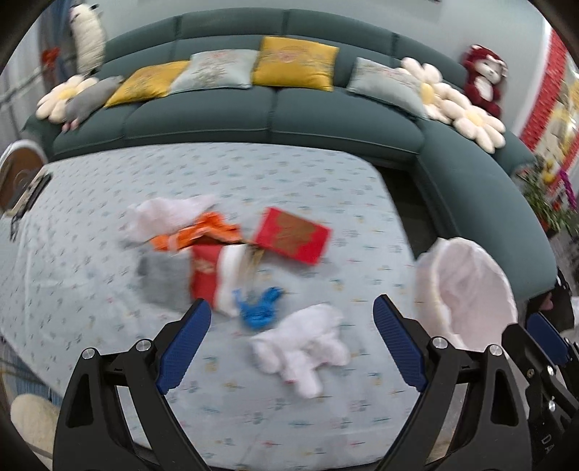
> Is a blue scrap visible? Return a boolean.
True
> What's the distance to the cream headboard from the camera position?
No cream headboard in this image.
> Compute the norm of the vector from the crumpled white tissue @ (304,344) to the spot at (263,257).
13.2 centimeters.
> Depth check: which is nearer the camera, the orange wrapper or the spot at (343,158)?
The orange wrapper.
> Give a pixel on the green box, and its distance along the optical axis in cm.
No green box visible.
